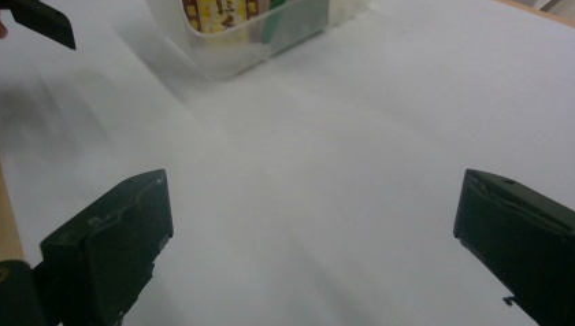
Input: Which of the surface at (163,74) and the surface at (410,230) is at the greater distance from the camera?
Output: the surface at (163,74)
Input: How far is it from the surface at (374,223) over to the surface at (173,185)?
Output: roughly 13.8 cm
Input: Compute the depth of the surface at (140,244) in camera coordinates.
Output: roughly 7.2 cm
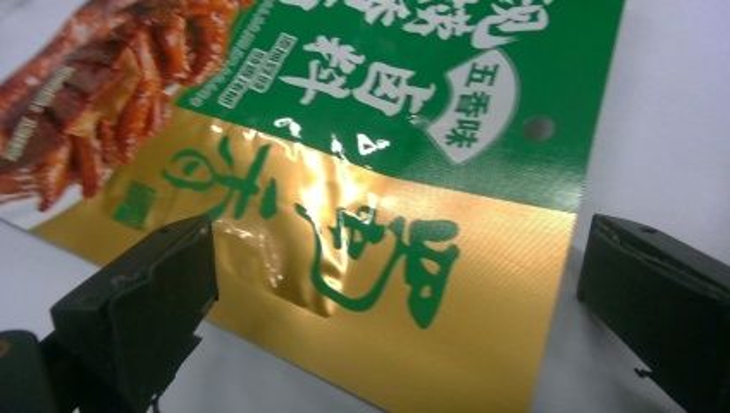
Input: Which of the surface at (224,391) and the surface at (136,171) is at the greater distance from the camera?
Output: the surface at (136,171)
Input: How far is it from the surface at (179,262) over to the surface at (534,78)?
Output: roughly 10.5 cm
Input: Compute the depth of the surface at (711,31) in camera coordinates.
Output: roughly 12.2 cm
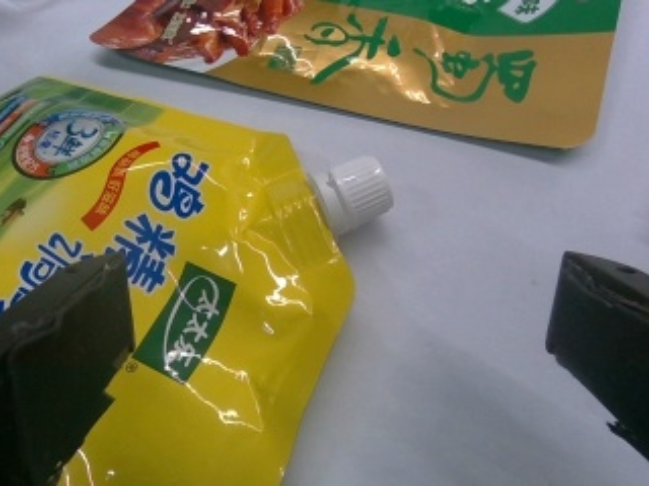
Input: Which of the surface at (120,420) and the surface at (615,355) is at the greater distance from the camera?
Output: the surface at (120,420)
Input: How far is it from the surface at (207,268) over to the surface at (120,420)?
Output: roughly 4.8 cm
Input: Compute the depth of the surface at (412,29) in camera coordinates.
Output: roughly 19.6 cm
